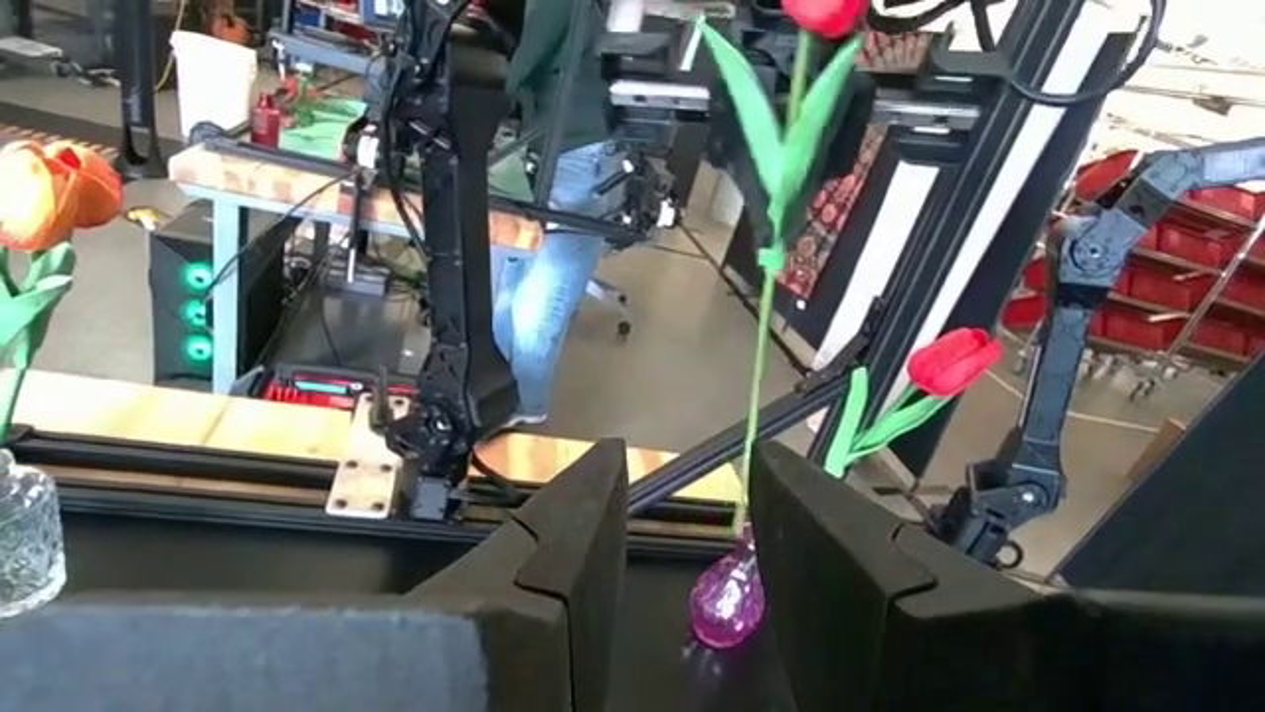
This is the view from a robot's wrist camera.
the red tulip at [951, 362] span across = 31 mm
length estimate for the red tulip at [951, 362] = 49 mm
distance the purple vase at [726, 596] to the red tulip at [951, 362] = 275 mm
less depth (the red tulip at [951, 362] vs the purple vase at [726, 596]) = The red tulip
